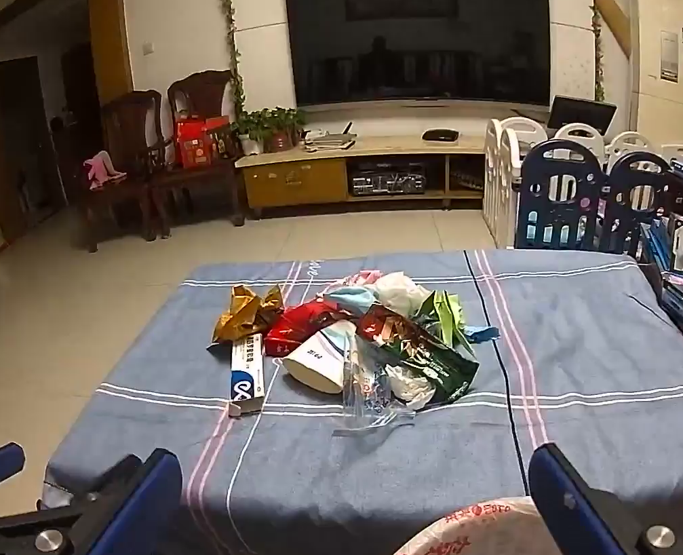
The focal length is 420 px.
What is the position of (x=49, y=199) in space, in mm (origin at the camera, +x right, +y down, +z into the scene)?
(-3467, -1044, 4052)

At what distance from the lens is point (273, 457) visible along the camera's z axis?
15.75 inches

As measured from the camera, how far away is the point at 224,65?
8.530 feet

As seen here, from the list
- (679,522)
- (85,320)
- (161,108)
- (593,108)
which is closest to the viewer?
(679,522)

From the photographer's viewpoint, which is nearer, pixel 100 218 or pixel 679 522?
pixel 679 522

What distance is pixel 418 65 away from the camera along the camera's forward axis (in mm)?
2438

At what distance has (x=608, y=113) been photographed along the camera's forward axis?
2.24 metres

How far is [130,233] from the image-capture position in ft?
9.28

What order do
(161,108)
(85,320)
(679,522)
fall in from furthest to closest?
(161,108) > (85,320) > (679,522)

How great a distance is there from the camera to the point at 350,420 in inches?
17.23

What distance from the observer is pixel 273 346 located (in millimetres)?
560

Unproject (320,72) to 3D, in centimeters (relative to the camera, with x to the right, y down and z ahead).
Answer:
(-14.8, -136.7, 253.6)

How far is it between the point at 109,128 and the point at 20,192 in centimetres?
190.0

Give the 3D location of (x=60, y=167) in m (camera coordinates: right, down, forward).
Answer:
(-3.272, -1.399, 3.980)

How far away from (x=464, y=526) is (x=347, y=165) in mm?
2297

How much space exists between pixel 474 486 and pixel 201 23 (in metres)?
3.14

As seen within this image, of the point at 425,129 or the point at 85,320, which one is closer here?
the point at 85,320

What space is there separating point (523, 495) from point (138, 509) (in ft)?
1.17

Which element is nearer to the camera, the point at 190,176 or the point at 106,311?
the point at 106,311

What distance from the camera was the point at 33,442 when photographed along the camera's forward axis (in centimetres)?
109.4

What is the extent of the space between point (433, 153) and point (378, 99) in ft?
1.89

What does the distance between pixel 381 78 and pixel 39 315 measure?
8.291 feet

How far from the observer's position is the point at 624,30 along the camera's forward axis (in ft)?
6.56
